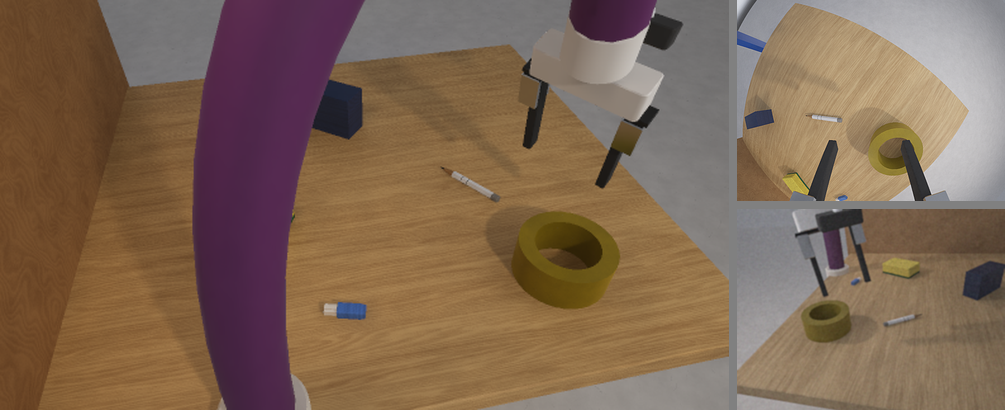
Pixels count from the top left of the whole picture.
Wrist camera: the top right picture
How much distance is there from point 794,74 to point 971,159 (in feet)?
5.39

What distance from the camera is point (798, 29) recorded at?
0.26 meters

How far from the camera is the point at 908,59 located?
241mm

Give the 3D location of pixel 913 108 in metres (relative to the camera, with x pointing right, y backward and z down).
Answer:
(0.097, -0.244, 0.017)

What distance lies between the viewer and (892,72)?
0.24 metres

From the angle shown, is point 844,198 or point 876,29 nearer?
point 844,198

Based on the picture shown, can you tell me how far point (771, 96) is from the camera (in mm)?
277

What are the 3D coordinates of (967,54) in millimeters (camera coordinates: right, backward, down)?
(964, -761, -460)

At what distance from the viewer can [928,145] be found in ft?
0.80

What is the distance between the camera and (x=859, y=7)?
2.723 ft

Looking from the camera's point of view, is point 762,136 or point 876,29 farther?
point 876,29

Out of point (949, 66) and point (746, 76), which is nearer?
point (949, 66)

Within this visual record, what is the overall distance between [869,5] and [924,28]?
1.865 feet

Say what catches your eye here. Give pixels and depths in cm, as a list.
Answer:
- pencil (825, 118): 25.1 cm
- sponge (795, 183): 24.6 cm
- block (759, 119): 21.8 cm
- plug (841, 198): 25.8 cm

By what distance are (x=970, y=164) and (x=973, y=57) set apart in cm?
120.3

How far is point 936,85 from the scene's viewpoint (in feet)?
0.78

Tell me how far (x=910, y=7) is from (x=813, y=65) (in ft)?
3.67

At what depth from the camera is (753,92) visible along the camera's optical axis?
0.29m
